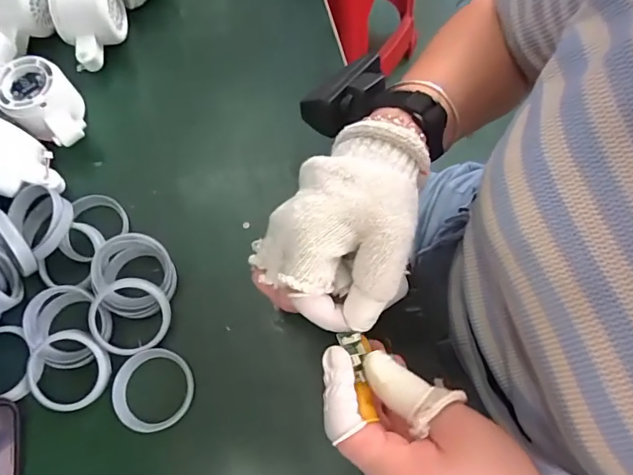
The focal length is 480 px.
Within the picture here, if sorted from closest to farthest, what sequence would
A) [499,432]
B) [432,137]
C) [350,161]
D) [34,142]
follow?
[499,432], [350,161], [432,137], [34,142]

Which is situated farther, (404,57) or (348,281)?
(404,57)

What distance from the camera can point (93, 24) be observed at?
17.85 inches

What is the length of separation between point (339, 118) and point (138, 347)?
0.772 feet

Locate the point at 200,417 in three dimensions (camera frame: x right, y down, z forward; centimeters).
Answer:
(-9.2, 14.3, 37.8)

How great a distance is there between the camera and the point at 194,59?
0.489 m

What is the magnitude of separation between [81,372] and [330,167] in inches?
10.18

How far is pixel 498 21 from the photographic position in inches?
14.49

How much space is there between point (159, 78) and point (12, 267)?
222 millimetres

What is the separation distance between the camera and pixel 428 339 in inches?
17.98

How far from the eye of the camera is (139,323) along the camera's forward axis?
385mm

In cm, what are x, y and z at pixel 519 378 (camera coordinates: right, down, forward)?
(14.6, 10.2, 34.5)

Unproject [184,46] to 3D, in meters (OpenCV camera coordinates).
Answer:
(-0.136, -0.196, 0.490)

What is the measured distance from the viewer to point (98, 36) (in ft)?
1.506

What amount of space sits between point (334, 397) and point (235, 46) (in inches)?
15.07

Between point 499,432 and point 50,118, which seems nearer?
point 499,432

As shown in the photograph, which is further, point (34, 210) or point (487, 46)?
point (34, 210)

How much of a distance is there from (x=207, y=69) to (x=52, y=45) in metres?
0.153

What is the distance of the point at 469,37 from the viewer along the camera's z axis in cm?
37.3

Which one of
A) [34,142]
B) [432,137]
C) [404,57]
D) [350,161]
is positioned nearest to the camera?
[350,161]

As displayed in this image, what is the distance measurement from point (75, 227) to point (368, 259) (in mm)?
259

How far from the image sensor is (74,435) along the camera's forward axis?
0.369 m

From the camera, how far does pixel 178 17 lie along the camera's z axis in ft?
1.642
